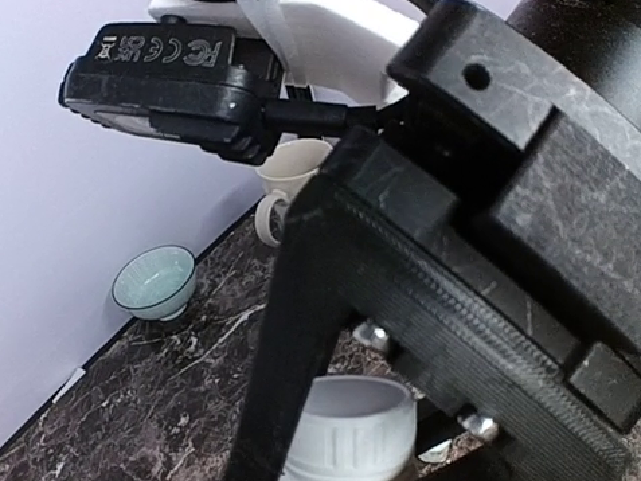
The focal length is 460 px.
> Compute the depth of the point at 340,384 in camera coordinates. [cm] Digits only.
8.9
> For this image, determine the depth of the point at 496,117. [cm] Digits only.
4.7
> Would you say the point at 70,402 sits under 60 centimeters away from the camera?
yes
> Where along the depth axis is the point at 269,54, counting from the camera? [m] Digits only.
0.091
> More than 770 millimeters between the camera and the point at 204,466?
no
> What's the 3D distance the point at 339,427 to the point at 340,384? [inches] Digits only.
0.5
